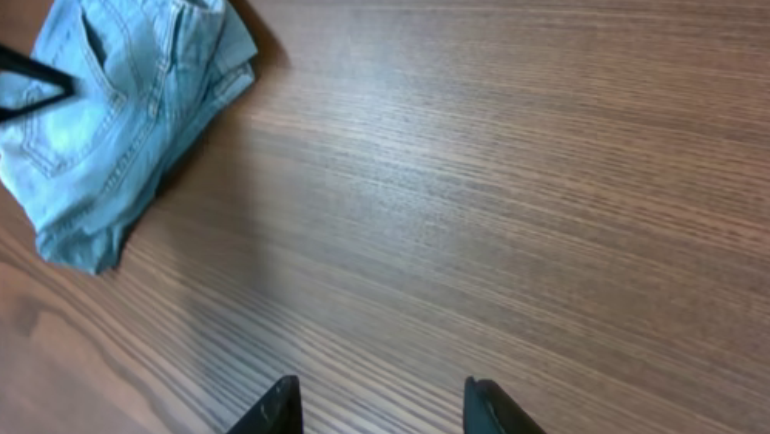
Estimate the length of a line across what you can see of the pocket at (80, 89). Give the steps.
True size ≈ 15.4 cm
Opposite edges: (58, 173), (102, 9)
Size in pixels = √((102 - 58)² + (173 - 9)²) = 170 px
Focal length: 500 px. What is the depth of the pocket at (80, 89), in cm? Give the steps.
Depth = focal length · true size / size in pixels = 500 · 15.4 / 170 = 45.3 cm
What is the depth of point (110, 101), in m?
0.401
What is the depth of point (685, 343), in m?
0.248
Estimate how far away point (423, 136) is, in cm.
32.7
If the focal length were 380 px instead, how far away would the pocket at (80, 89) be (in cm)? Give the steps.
Depth = focal length · true size / size in pixels = 380 · 15.4 / 170 = 34.4 cm
